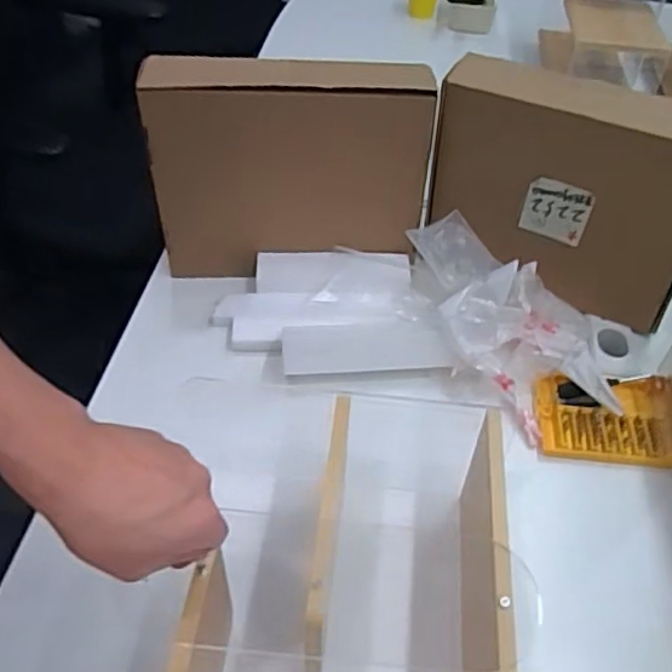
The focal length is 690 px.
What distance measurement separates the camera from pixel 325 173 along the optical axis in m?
0.89

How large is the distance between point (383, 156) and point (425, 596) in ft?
1.68

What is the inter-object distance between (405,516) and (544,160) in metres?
0.42

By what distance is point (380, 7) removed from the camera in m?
1.50

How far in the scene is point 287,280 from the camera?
856mm

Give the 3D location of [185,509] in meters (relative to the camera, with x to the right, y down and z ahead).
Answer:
(-0.087, 0.100, 0.407)

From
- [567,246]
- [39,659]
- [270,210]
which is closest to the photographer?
[39,659]

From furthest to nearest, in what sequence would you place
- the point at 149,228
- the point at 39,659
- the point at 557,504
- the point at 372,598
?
the point at 149,228 > the point at 557,504 > the point at 372,598 > the point at 39,659

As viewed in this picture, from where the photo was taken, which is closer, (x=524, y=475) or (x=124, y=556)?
(x=124, y=556)

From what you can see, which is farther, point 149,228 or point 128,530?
point 149,228

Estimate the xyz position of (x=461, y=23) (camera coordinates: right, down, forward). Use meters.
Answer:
(0.260, -0.645, 1.395)

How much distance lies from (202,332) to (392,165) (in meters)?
0.31

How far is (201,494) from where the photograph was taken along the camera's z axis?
0.42 m

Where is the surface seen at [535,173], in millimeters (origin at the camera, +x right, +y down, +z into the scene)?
(228, -186, 770)

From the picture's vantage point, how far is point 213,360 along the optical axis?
2.672 ft

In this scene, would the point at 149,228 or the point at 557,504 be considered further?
the point at 149,228

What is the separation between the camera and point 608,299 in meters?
0.81

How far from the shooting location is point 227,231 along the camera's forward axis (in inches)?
38.77

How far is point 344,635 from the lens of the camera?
1.992ft

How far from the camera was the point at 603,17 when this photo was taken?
108.3cm

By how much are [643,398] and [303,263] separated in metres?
0.44

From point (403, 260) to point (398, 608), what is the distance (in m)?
0.42

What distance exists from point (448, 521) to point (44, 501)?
40.8 centimetres
